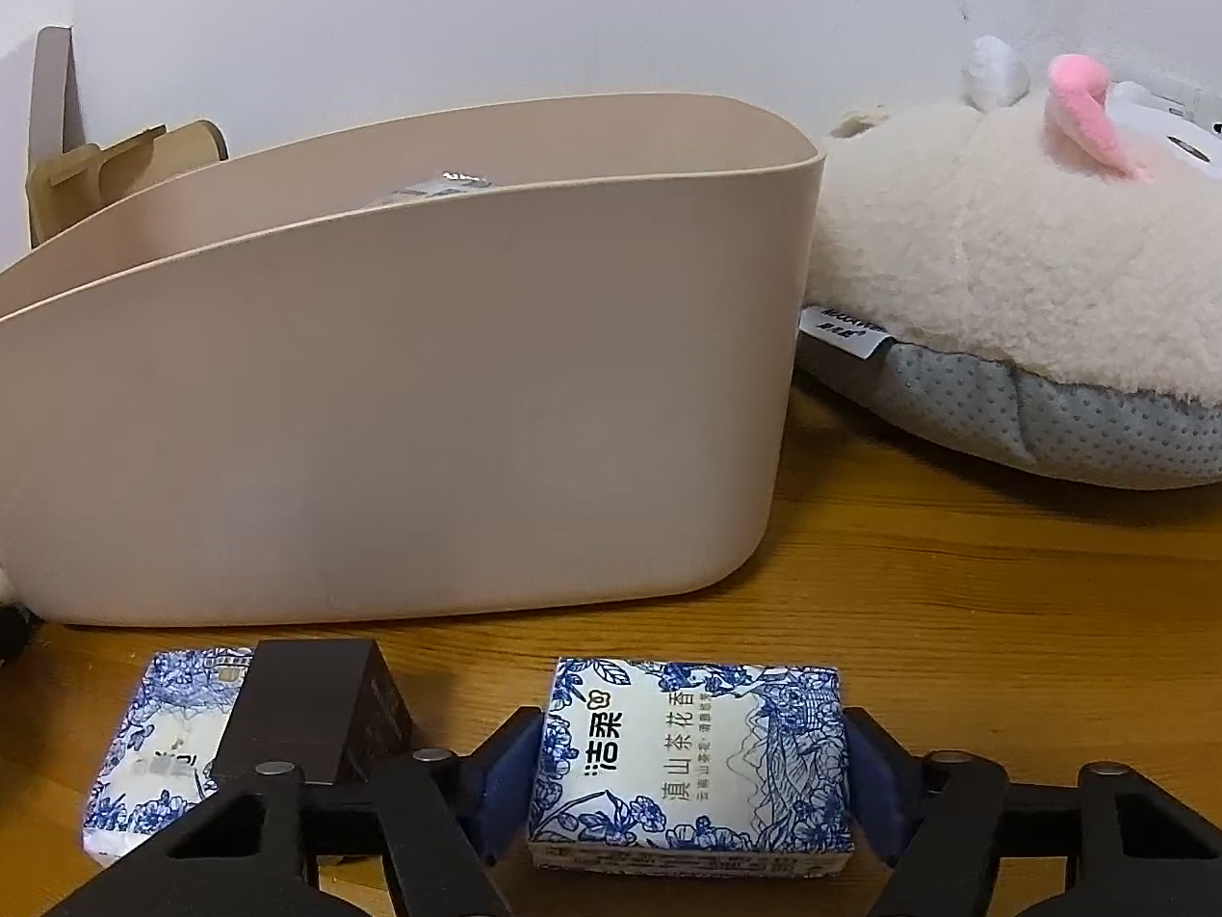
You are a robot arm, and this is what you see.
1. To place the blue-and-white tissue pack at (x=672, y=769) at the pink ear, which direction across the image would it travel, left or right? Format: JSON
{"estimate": "right"}
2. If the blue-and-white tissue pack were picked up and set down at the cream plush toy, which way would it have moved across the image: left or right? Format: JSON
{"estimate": "right"}
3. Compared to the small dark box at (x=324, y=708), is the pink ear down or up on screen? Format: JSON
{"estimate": "up"}
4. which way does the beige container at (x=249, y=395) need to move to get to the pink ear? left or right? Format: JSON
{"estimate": "right"}
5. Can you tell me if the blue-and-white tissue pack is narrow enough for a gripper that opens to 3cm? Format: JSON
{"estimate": false}
